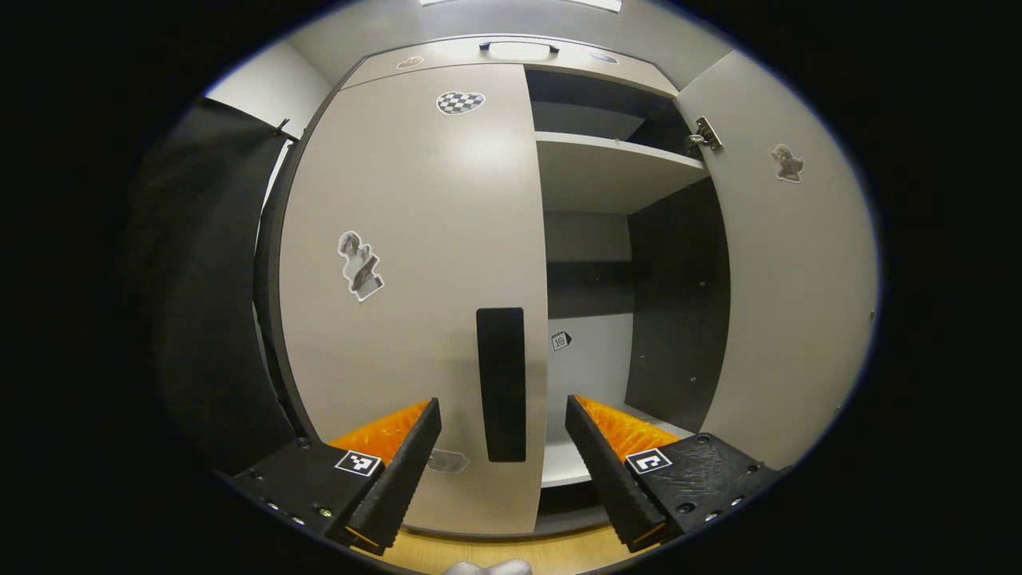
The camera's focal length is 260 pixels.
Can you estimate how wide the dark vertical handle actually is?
Just about 3.2 centimeters.
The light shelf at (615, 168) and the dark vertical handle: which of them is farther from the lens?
The light shelf is more distant.
